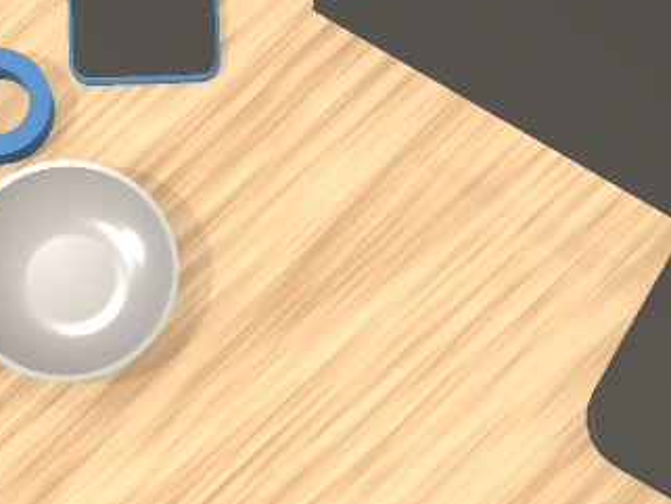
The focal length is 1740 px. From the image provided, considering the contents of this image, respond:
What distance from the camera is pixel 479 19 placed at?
0.637m

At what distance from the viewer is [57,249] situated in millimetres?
822

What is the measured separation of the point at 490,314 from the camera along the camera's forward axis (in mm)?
831

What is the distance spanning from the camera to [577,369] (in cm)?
82.8

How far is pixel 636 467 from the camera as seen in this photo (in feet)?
2.660

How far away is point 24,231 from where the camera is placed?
0.821 meters

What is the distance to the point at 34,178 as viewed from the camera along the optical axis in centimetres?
81.1

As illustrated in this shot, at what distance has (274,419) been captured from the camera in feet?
2.677

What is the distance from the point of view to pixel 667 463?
0.812 metres
